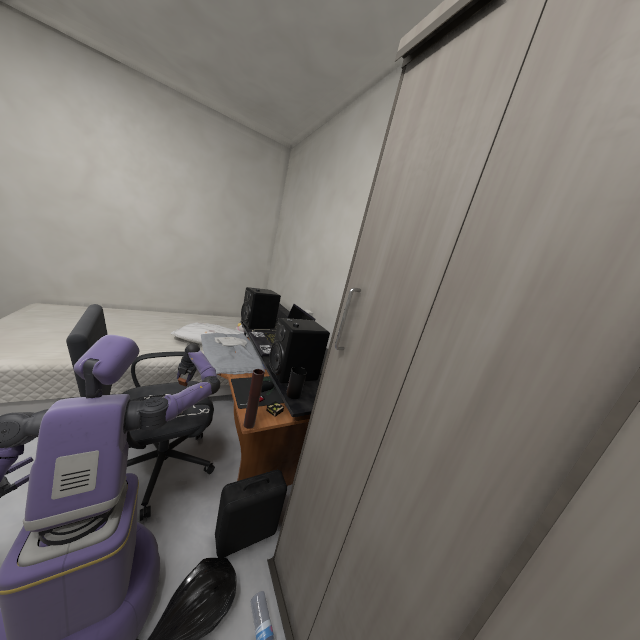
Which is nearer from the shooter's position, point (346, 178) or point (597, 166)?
point (597, 166)

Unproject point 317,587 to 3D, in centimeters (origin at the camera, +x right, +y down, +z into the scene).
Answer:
(-0.9, 93.5, 78.6)

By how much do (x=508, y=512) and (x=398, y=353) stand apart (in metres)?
0.321

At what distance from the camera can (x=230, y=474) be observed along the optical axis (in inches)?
57.31

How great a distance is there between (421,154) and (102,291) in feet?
9.933

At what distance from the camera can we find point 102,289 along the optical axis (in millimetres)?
2290

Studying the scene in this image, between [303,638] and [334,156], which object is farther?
[334,156]

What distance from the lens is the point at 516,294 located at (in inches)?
14.62

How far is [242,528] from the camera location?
1049mm

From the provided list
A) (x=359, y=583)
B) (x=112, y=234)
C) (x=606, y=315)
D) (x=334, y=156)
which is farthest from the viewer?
(x=112, y=234)

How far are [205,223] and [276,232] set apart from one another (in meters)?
0.823

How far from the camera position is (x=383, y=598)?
552 millimetres

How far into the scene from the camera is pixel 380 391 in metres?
0.604

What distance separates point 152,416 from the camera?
0.775 metres

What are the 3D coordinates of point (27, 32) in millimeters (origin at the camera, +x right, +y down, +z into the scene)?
(-2112, -2076, 1623)

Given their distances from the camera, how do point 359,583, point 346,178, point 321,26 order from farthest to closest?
point 346,178 > point 321,26 > point 359,583

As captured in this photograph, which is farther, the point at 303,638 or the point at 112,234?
the point at 112,234

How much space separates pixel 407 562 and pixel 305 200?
2483 mm

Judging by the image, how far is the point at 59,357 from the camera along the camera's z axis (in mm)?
1436

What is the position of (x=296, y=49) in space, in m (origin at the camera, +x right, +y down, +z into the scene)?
(-0.142, -1.632, 1.356)

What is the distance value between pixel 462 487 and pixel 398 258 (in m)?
0.504

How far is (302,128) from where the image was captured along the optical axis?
2.186 meters

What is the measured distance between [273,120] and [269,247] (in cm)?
126.2
